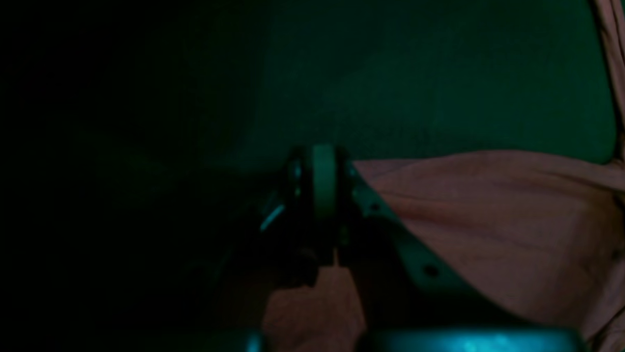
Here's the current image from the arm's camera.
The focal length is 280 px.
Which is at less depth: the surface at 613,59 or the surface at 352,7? The surface at 352,7 is closest.
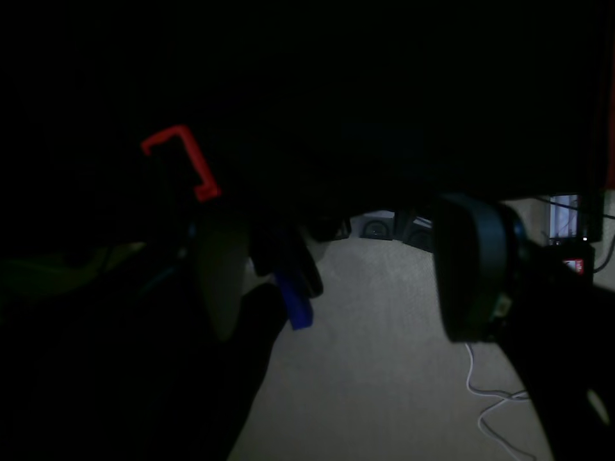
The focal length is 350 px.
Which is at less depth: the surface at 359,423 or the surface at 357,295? The surface at 357,295 is closest.
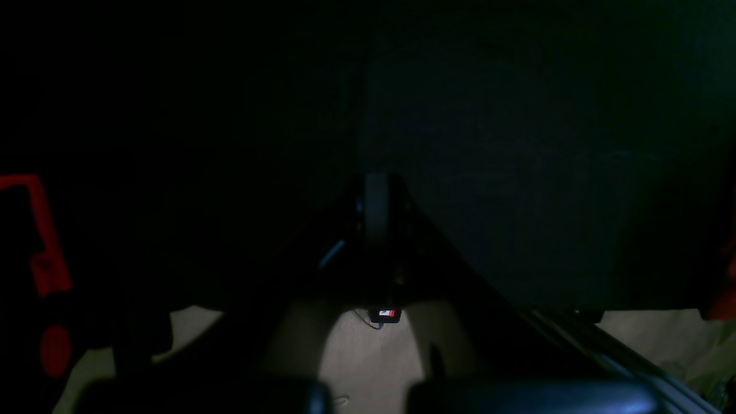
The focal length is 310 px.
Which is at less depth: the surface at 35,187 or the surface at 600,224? The surface at 35,187 is closest.
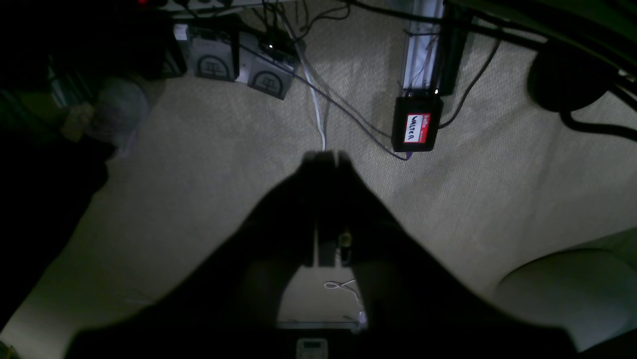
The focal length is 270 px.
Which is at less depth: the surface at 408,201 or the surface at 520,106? The surface at 520,106 is closest.
